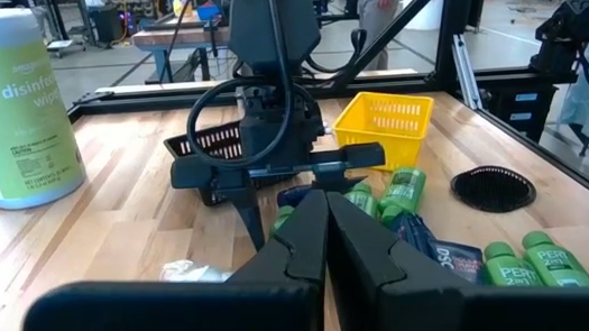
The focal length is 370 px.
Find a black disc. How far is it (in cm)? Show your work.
Pixel: (495, 191)
Edges: (451, 189), (534, 189)
Size in pixels = 534 - 451 = 83 px
Real size ~ 9.2 cm
Distance from the camera = focal length * real size / size in pixels = 370 * 9.2 / 83 = 41.0 cm
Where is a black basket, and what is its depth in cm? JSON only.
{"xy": [218, 138], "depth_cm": 48.9}
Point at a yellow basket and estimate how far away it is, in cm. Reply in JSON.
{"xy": [385, 119], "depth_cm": 56.9}
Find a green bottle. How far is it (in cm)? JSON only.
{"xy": [559, 269], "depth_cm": 27.7}
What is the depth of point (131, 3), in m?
4.781
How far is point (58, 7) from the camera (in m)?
4.975
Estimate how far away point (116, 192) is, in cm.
45.1
